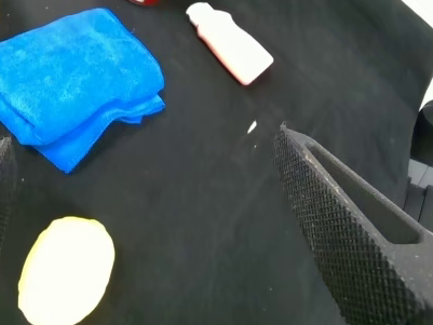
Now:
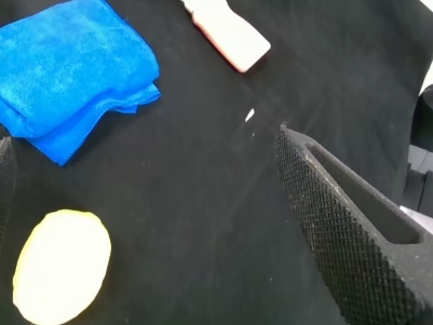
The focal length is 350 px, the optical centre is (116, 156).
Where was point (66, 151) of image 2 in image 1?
[72, 159]
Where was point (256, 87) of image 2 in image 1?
[258, 100]
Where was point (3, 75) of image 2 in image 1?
[14, 84]
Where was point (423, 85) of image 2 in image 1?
[423, 101]
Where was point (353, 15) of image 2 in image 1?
[355, 31]
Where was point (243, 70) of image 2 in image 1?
[246, 83]
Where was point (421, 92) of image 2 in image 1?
[421, 107]
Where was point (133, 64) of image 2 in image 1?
[139, 75]
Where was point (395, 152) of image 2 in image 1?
[395, 166]
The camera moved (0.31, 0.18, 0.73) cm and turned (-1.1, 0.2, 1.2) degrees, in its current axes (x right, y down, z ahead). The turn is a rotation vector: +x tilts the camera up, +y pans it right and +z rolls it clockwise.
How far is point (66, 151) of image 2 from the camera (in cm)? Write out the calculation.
In image 1: (72, 159)
Lens distortion: small
With the camera's turn undone = (72, 159) rotated by (1.1, -0.2, -1.2) degrees = (71, 153)
Shift in x = 71 - 66 = 5 px, too small to triangulate
Depth ~ 29.2 cm
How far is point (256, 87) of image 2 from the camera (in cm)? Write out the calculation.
In image 1: (258, 100)
Lens distortion: small
With the camera's turn undone = (258, 100) rotated by (1.1, -0.2, -1.2) degrees = (256, 90)
Shift in y = 90 - 87 = 3 px, too small to triangulate
Depth ~ 40.7 cm
